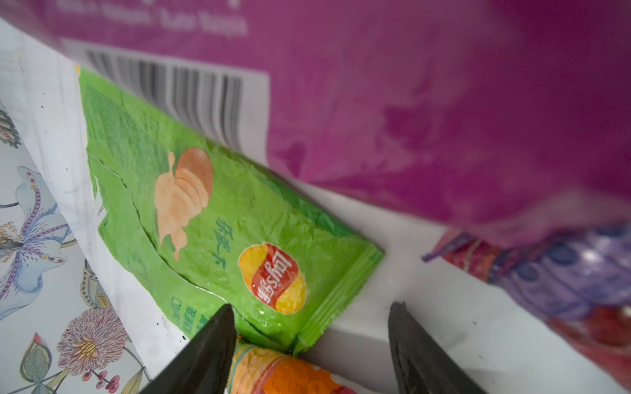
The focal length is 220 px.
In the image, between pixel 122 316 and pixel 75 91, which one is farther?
pixel 122 316

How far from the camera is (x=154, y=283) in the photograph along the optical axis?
156mm

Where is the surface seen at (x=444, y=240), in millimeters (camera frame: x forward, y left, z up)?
(65, -39, -13)

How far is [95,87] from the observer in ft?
0.45

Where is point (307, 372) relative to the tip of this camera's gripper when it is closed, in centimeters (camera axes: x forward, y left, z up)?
(1.4, 0.3, -3.3)

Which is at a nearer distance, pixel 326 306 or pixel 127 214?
pixel 326 306

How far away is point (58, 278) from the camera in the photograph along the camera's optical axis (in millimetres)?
353

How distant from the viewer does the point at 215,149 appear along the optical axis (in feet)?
0.33

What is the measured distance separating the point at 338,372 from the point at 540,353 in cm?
9.2

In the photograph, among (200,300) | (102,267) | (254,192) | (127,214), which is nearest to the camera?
(254,192)

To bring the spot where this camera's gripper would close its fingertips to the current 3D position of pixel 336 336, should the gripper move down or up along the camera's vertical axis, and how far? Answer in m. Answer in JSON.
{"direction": "down", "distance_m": 0.021}

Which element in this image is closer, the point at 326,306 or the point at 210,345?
the point at 210,345

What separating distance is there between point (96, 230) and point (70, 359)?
0.736ft

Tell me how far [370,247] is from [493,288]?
0.136 ft

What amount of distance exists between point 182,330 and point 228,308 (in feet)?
0.32

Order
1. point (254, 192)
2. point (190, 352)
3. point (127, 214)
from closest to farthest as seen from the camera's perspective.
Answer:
point (190, 352), point (254, 192), point (127, 214)

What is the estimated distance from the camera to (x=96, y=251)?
0.30 m

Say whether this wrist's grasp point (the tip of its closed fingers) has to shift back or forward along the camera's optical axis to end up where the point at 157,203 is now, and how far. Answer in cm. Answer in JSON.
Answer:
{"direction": "forward", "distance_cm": 3.3}

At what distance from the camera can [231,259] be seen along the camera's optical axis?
0.11 metres

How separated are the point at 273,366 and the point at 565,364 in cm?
11.4

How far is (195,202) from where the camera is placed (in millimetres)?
112

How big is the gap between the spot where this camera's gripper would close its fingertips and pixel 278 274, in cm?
2.3

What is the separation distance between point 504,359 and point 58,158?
430 mm

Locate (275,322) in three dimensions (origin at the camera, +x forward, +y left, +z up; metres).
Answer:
(0.118, 0.020, -0.065)

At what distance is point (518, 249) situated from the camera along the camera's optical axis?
49 millimetres

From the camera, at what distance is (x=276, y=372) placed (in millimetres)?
112

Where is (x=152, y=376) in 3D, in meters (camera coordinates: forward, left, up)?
(0.341, 0.246, -0.267)
